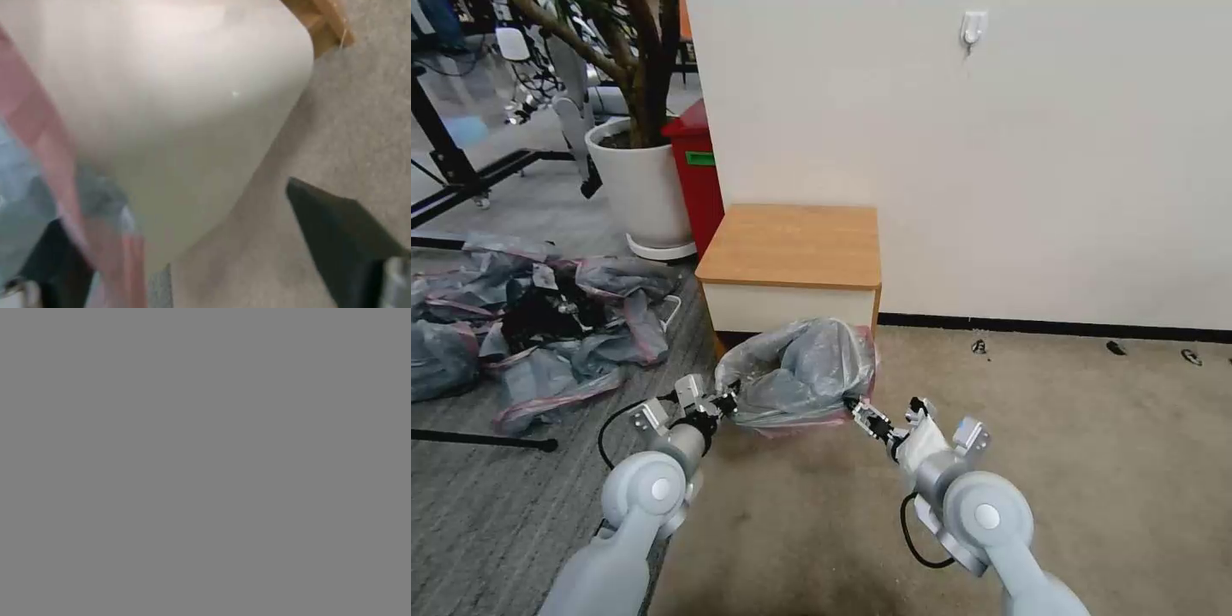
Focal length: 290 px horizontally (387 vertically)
Question: Does the spot at pixel column 368, row 52 appear deeper in the image than the spot at pixel column 408, row 161?
Answer: Yes

Question: Does the spot at pixel column 235, row 250 appear deeper in the image than the spot at pixel column 383, row 0?
Answer: Yes

Question: Does the spot at pixel column 299, row 278 appear deeper in the image than the spot at pixel column 236, row 296?
Answer: No

Question: Give me the range from the camera to the spot at pixel column 322, row 181. Tell me briefly.
Answer: About 16.5 inches from the camera.

